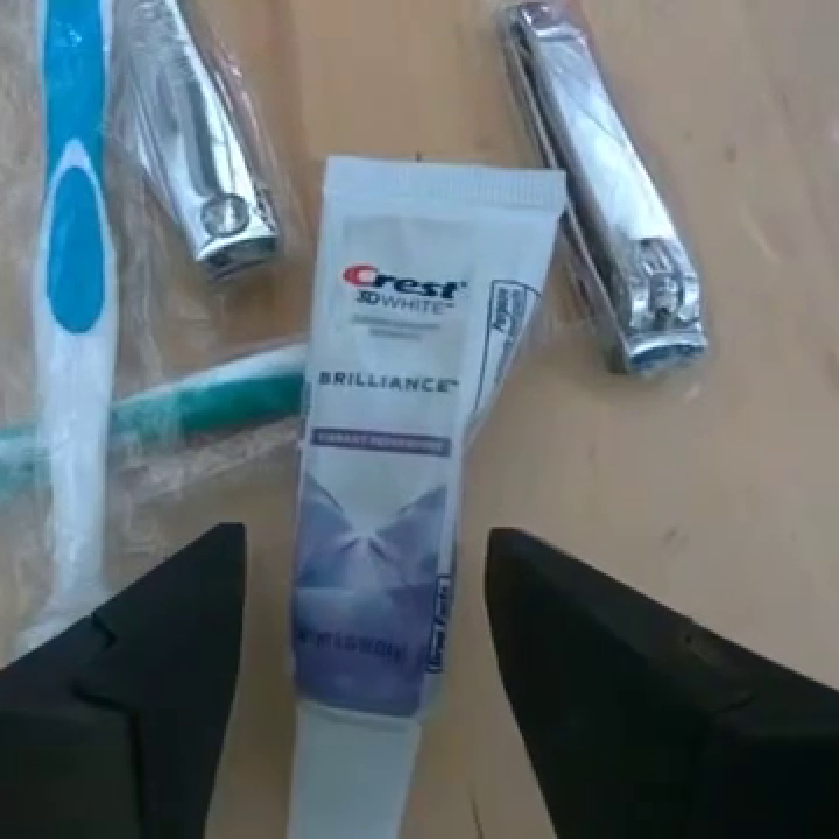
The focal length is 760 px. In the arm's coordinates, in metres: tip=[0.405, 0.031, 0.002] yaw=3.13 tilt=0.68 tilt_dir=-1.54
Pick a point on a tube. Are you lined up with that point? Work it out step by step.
Tube: at (392, 469)
Spot straight below the gripper: (386, 553)
Offset right in the picture ≈ 0.001 m
Offset up in the picture ≈ 0.009 m
Picture right, in the arm's axes = (cos(yaw), sin(yaw)) = (cos(3.13), sin(3.13)) = (-1.000, 0.012)
Picture up, in the arm's axes = (-sin(yaw), cos(yaw)) = (-0.012, -1.000)
Move = offset right · picture right + offset up · picture up = 0.001 · (-1.000, 0.012) + 0.009 · (-0.012, -1.000) = (-0.001, -0.009) m
New position = tip + move = (0.405, 0.031) + (-0.001, -0.009) = (0.404, 0.022) m
Distance to move = √((-0.001)² + (-0.009)²) = 0.009 m
Lined up (within 0.02 m)? 0.009 < 0.02, so yes
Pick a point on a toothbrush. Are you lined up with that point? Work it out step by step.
Toothbrush: at (73, 257)
Spot straight below the gripper: (386, 553)
Offset right in the picture ≈ -0.050 m
Offset up in the picture ≈ 0.047 m
Picture right, in the arm's axes = (cos(yaw), sin(yaw)) = (cos(3.13), sin(3.13)) = (-1.000, 0.012)
Picture up, in the arm's axes = (-sin(yaw), cos(yaw)) = (-0.012, -1.000)
Move = offset right · picture right + offset up · picture up = -0.050 · (-1.000, 0.012) + 0.047 · (-0.012, -1.000) = (0.049, -0.048) m
New position = tip + move = (0.405, 0.031) + (0.049, -0.048) = (0.454, -0.017) m
Distance to move = √(0.049² + (-0.048)²) = 0.069 m
Lined up (within 0.02 m)? 0.069 ≥ 0.02, so no
